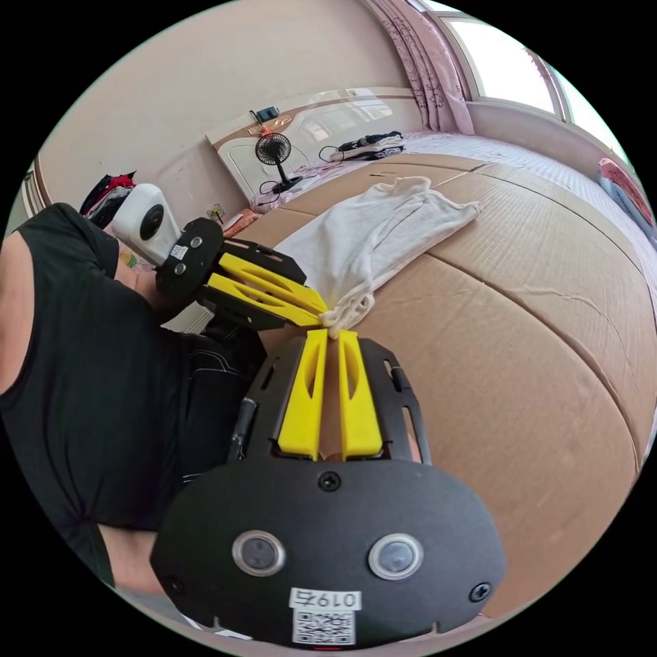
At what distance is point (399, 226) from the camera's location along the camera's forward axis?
371 millimetres

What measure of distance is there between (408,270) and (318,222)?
13.01 inches

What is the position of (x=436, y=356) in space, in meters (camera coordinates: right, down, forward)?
(0.138, 0.027, 0.228)

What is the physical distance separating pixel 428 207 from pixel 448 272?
0.731ft

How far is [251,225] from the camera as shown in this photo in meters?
0.873

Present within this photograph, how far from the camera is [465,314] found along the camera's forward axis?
240mm

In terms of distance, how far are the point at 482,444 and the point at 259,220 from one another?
115.5 centimetres

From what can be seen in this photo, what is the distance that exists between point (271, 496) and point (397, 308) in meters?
0.291

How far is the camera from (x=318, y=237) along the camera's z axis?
0.460 metres

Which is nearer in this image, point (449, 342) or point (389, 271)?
point (449, 342)

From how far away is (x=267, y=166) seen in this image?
1.287 metres

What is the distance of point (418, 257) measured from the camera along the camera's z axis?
0.334 m

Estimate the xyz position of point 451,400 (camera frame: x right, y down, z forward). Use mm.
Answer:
(142, 75, 193)

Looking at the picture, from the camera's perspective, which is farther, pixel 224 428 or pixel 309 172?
pixel 309 172

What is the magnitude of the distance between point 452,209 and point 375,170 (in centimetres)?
74.5

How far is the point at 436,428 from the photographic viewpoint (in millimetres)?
183

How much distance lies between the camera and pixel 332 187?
0.801 meters

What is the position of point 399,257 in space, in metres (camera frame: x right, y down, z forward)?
(0.126, -0.142, 0.321)

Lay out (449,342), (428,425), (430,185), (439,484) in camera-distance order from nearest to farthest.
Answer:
(439,484), (428,425), (449,342), (430,185)

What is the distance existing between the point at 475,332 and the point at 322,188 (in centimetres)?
101.1

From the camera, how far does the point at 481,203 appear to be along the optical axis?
36.5cm

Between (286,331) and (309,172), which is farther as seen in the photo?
(309,172)

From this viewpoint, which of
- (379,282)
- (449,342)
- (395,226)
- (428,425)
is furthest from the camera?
(395,226)
